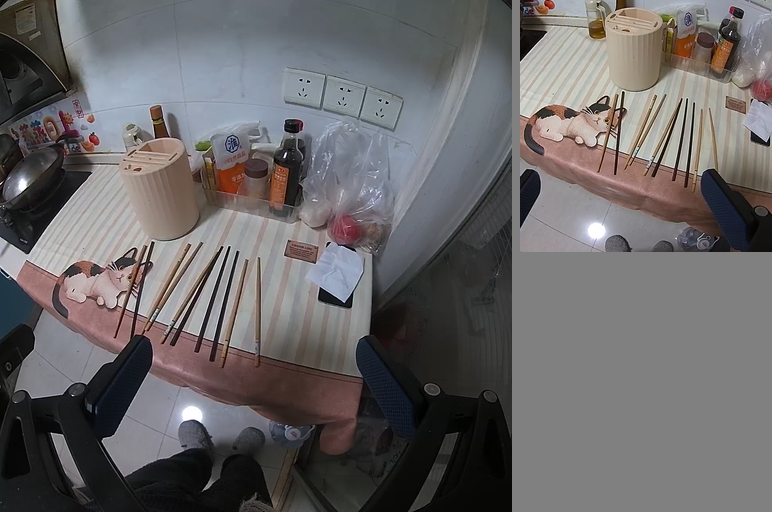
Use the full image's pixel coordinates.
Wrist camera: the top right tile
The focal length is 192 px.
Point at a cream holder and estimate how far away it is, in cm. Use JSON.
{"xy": [634, 49], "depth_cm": 43.8}
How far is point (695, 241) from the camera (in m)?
0.722
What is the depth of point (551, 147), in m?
0.488
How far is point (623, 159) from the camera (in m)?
0.463
